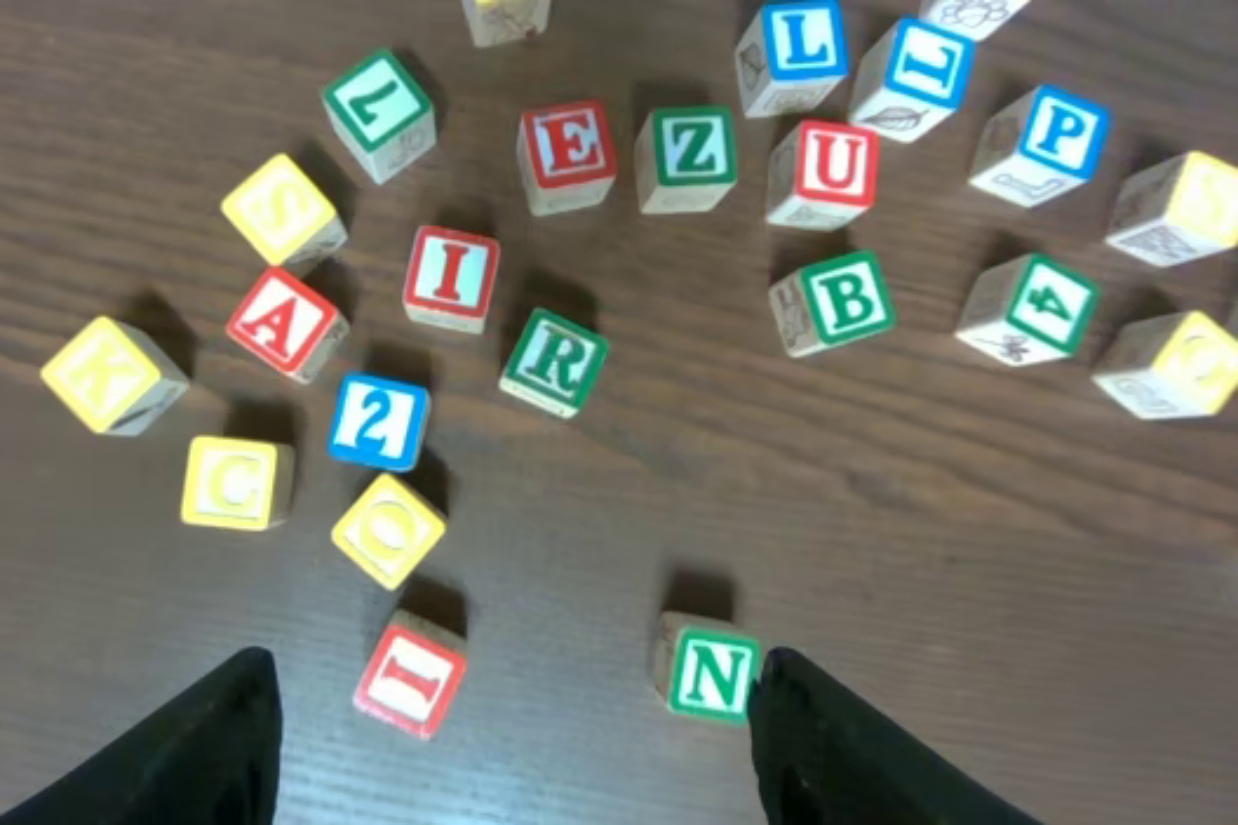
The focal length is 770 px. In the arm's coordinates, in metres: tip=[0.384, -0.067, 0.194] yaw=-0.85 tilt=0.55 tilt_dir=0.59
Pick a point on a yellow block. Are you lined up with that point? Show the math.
Yellow block: pixel (393, 527)
Where the gripper would land: (467, 555)
Error right in the picture ≈ -0.027 m
Error up in the picture ≈ 0.012 m
Picture right, in the arm's axes = (cos(yaw), sin(yaw)) = (cos(-0.85), sin(-0.85)) = (0.660, -0.751)
Picture up, in the arm's axes = (-sin(yaw), cos(yaw)) = (0.751, 0.660)
Move = error right · picture right + error up · picture up = -0.027 · (0.660, -0.751) + 0.012 · (0.751, 0.660) = (-0.009, 0.028) m
New position = tip + move = (0.384, -0.067) + (-0.009, 0.028) = (0.375, -0.039) m
Distance to move = √((-0.009)² + 0.028²) = 0.029 m
Lined up (within 0.02 m)? 0.029 ≥ 0.02, so no
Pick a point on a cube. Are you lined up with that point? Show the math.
Cube: pixel (1180, 212)
Where the gripper would land: (467, 555)
Error right in the picture ≈ 0.268 m
Error up in the picture ≈ 0.131 m
Picture right, in the arm's axes = (cos(yaw), sin(yaw)) = (cos(-0.85), sin(-0.85)) = (0.660, -0.751)
Picture up, in the arm's axes = (-sin(yaw), cos(yaw)) = (0.751, 0.660)
Move = error right · picture right + error up · picture up = 0.268 · (0.660, -0.751) + 0.131 · (0.751, 0.660) = (0.275, -0.115) m
New position = tip + move = (0.384, -0.067) + (0.275, -0.115) = (0.659, -0.182) m
Distance to move = √(0.275² + (-0.115)²) = 0.298 m
Lined up (within 0.02 m)? 0.298 ≥ 0.02, so no
